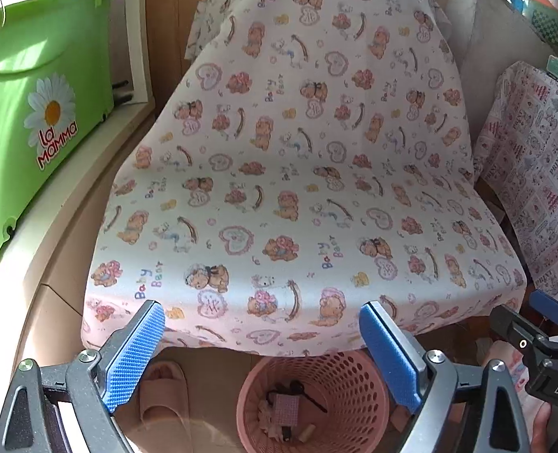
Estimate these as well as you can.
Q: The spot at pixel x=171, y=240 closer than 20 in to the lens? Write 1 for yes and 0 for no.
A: 1
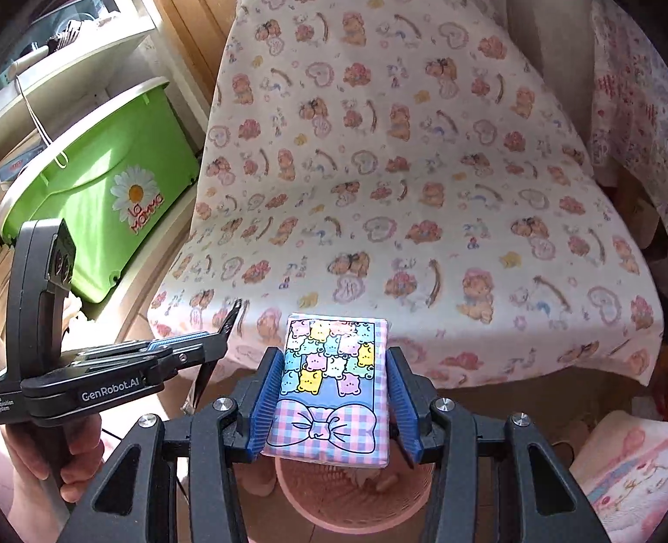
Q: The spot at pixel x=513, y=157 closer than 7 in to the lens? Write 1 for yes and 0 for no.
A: 0
